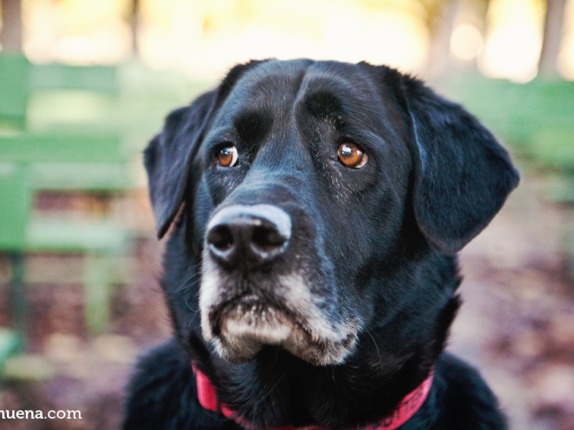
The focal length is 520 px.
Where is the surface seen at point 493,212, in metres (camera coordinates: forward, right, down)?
(2.08, 0.82, -0.01)

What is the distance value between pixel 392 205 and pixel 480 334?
10.5 ft

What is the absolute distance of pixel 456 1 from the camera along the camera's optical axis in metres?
15.2

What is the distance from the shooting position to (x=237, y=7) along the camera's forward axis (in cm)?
2053

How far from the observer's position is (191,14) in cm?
2082

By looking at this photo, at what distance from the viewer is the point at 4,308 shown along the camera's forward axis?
4.74 metres

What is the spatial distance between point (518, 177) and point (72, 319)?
4.08 metres

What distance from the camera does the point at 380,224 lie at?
6.66 ft

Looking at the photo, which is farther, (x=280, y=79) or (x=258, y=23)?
(x=258, y=23)

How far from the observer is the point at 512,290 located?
603 centimetres

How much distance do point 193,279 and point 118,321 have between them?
2.96 m

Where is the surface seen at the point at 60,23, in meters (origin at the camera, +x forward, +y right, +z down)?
(18.95, -8.20, -6.95)

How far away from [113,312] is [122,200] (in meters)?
1.36

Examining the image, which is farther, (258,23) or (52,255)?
(258,23)

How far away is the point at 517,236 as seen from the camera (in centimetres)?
866

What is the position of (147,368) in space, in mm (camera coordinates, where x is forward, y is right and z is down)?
(2261, -602, 663)

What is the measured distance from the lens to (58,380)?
3664mm

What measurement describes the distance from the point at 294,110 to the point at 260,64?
463 millimetres

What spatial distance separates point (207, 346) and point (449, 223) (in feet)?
3.46

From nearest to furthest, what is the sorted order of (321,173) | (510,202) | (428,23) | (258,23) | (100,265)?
(321,173), (100,265), (510,202), (428,23), (258,23)

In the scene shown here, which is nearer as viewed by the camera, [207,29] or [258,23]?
[207,29]

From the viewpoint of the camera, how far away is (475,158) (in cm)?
213

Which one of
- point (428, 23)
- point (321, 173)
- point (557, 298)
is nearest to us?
point (321, 173)
